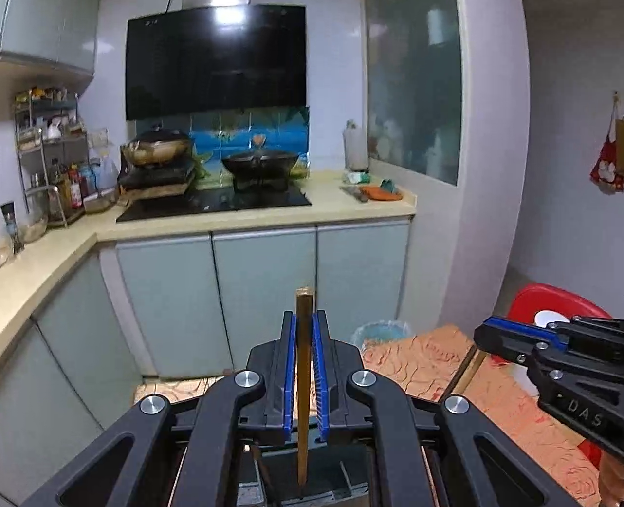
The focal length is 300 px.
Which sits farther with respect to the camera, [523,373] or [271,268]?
[271,268]

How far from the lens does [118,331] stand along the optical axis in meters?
0.988

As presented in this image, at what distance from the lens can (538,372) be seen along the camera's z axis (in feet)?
0.342

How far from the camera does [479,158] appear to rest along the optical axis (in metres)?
0.786

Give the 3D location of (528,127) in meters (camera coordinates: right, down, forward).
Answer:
(0.765, -0.434, 0.781)

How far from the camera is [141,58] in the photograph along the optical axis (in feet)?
3.213

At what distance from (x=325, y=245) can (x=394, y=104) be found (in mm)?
699

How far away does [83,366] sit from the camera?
680mm

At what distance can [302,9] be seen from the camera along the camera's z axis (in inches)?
41.78

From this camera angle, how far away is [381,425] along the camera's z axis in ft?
0.205

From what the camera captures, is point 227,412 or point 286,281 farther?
point 286,281

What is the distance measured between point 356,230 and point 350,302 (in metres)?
0.317

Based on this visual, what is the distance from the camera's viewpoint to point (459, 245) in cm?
89.6

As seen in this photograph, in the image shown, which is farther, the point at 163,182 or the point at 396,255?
the point at 396,255

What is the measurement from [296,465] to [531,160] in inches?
94.04

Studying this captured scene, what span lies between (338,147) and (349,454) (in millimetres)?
1481

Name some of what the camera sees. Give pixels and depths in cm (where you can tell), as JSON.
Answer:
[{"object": "darker chopstick", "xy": [266, 475], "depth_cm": 20.6}, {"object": "rose-patterned tablecloth", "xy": [422, 358], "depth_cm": 52.8}, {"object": "grey utensil holder", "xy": [315, 494]}, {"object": "brown chopstick", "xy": [303, 391]}]

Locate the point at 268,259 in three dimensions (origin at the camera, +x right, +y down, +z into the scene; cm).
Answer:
(-15.3, 2.1, 106.2)
